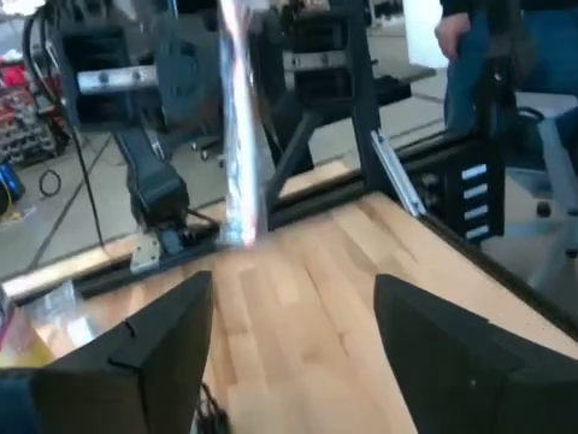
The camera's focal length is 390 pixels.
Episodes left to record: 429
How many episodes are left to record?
There are 429 episodes left to record.
How far back from the lens is pixel [344, 415]?
14.0 inches
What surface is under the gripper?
A light wooden tabletop
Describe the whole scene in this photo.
Two dark gripper fingers reach in from the bottom of the view over a light wooden work surface with a black frame along its edge. A shiny, blurry strip hangs in front of dark mechanical equipment at the back. Part of a person is visible at the upper right, and more equipment and clutter can be seen on the left.
Report the depth value at the table located at [340, 289].
20.1 inches
What depth would a depth sensor at the camera report for pixel [183, 310]?
3.1 inches
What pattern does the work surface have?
It has a pattern of joined wooden strips in slightly different light brown shades.
